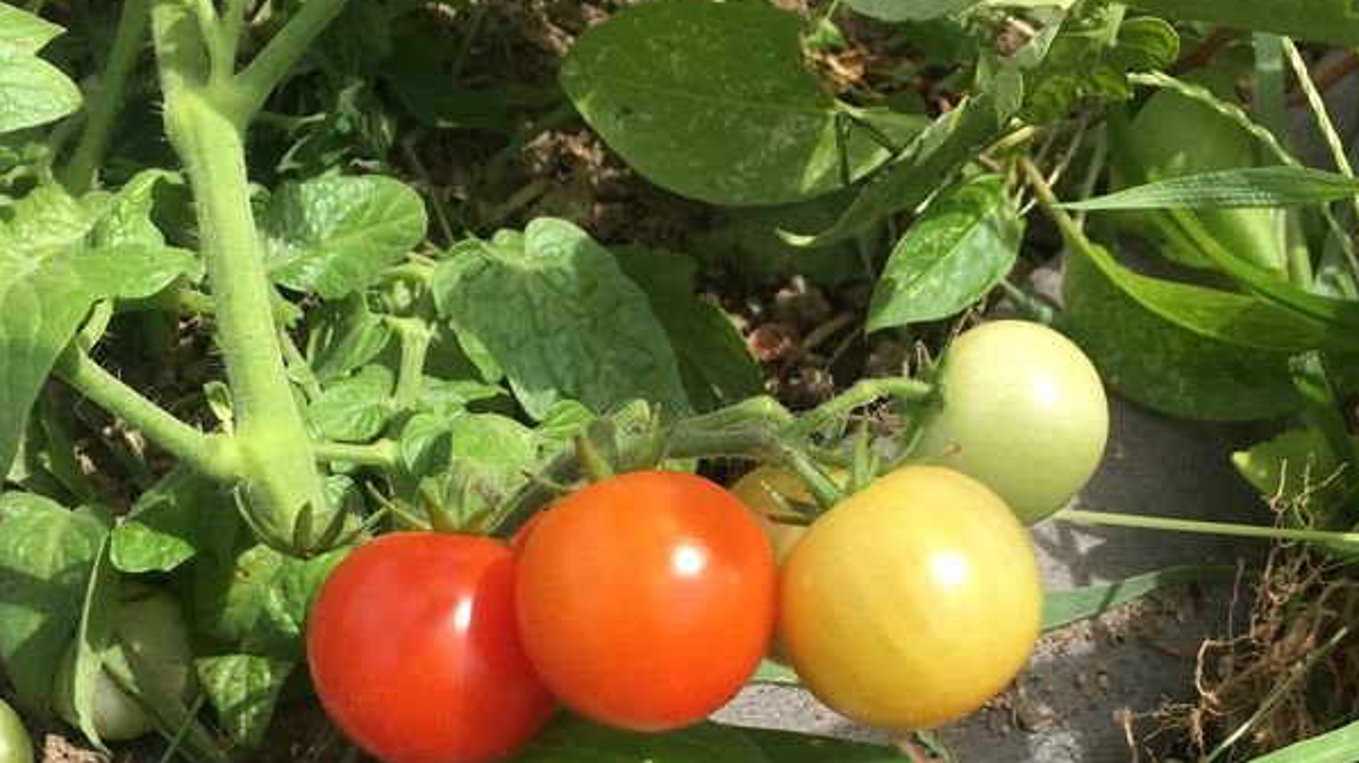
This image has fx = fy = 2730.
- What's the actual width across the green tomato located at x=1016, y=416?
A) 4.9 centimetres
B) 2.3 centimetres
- B
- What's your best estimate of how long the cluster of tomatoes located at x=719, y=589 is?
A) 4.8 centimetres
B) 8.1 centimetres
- B
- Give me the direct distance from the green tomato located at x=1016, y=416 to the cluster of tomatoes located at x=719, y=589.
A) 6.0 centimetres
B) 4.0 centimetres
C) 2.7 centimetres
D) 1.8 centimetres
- A
